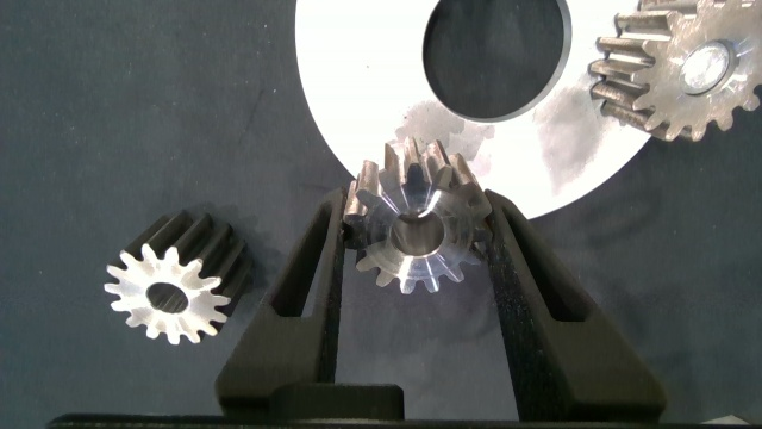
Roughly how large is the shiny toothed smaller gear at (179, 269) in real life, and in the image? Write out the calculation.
Real size ≈ 5.3 cm
Edges: (146, 330), (210, 216)
Size in the image = √((210 - 146)² + (330 - 216)²) = 131 px
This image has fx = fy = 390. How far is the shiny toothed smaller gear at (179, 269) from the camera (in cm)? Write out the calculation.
Distance from the camera = focal length · real size / size in the image = 390 · 5.3 / 131 = 15.8 cm
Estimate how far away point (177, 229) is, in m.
0.16
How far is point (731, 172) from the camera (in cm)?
16.1
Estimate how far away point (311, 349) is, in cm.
7.0
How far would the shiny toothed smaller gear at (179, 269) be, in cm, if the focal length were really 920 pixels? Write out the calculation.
Distance from the camera = focal length · real size / size in the image = 920 · 5.3 / 131 = 37.2 cm
